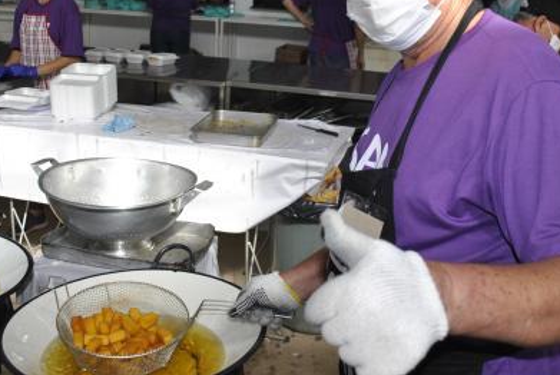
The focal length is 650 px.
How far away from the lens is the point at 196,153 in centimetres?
280

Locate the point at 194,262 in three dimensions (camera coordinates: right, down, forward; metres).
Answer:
(-0.25, 0.22, 1.93)

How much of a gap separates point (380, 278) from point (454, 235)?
248 millimetres

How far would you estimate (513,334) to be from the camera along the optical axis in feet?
2.45

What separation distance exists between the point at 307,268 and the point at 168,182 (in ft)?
2.84

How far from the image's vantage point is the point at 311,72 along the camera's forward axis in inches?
203

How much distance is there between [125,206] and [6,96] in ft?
5.74

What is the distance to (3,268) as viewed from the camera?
1.68 metres

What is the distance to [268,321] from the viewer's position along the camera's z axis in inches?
54.6

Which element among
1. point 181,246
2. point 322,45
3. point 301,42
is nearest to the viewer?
point 181,246

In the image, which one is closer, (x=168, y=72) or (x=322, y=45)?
(x=168, y=72)

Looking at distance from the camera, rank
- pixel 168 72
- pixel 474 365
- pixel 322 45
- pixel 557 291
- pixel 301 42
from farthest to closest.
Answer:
pixel 301 42, pixel 322 45, pixel 168 72, pixel 474 365, pixel 557 291

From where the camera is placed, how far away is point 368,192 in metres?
1.06

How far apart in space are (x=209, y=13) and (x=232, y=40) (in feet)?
2.40

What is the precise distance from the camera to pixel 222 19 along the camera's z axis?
7.41 meters

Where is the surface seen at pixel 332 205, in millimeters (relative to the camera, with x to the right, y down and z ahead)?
(236, 79, 2898)

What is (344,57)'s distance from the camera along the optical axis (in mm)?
5942

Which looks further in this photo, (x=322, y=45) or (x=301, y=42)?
(x=301, y=42)

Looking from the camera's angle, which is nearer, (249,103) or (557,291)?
(557,291)

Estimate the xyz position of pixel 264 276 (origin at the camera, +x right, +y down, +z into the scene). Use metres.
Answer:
(-0.03, 0.19, 1.38)

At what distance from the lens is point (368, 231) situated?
1030 millimetres

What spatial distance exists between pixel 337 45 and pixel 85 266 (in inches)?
171

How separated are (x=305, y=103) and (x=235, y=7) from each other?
2.90m
